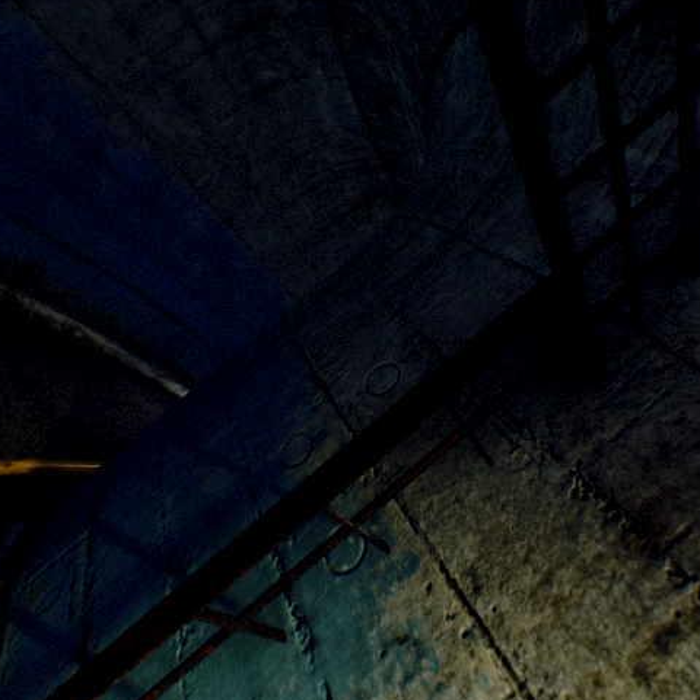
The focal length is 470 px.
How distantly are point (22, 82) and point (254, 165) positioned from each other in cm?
163

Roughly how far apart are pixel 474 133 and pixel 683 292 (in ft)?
3.73

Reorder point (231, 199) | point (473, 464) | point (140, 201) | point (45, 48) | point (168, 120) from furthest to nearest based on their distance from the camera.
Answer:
point (231, 199) > point (140, 201) > point (168, 120) > point (45, 48) > point (473, 464)

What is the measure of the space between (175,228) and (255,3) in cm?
172

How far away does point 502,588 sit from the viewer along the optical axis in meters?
0.84

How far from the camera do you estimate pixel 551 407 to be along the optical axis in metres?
1.01

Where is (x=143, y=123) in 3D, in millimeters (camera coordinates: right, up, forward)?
(-1344, 1488, 3374)

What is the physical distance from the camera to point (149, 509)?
1590 mm

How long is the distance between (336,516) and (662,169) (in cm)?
113

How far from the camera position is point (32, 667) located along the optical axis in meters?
1.41

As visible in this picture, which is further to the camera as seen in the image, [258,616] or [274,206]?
[274,206]

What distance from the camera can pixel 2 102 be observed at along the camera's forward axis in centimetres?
274

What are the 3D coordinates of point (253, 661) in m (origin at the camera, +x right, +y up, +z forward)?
(-0.22, -0.70, 1.03)

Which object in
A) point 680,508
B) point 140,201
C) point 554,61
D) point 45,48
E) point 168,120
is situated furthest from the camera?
point 140,201

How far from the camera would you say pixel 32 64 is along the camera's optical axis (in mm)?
2675

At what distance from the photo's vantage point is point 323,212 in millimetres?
4598

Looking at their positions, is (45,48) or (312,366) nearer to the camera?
(312,366)

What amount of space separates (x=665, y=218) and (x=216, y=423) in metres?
1.50

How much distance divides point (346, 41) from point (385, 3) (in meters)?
0.60

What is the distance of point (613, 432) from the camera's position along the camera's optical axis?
904 mm

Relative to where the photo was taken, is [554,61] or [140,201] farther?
[140,201]

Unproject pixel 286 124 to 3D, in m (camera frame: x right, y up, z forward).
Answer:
(-0.48, 1.77, 3.91)

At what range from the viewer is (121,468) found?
6.35 feet
